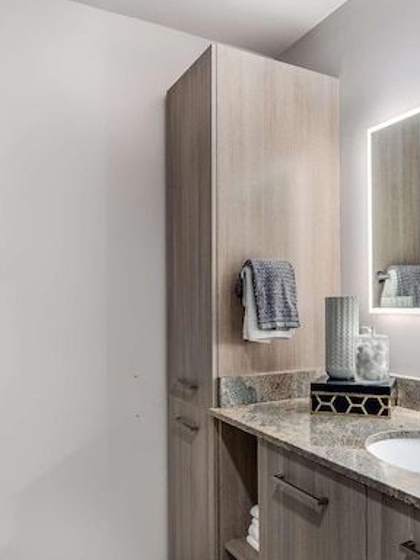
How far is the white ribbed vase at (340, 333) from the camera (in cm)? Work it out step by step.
Endpoints: (342, 295), (342, 381)
True size ≈ 29.2 cm
Size in the image = 381 - 295 = 86 px
Focal length ≈ 510 px
Distance from the camera = focal length * true size / size in the image = 510 * 29.2 / 86 = 173.2 cm
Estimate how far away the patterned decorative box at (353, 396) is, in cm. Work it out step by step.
Endpoints: (309, 395), (396, 398)
True size ≈ 28.2 cm
Size in the image = sqrt((396 - 309)^2 + (398 - 395)^2) = 87 px
Distance from the camera = focal length * true size / size in the image = 510 * 28.2 / 87 = 165.3 cm
